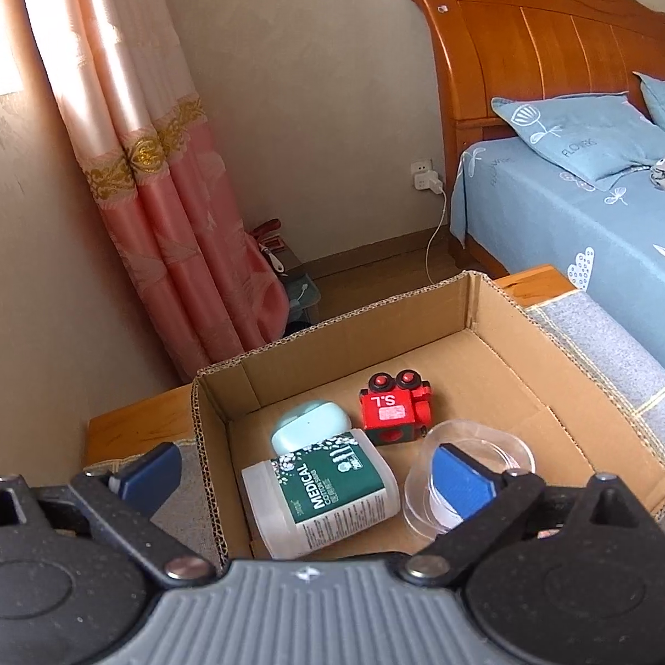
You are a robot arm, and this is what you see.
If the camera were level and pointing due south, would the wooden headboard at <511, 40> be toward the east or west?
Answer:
West
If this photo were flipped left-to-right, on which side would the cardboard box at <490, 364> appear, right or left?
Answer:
Left
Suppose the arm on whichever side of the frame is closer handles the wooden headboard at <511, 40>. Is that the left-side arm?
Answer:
No
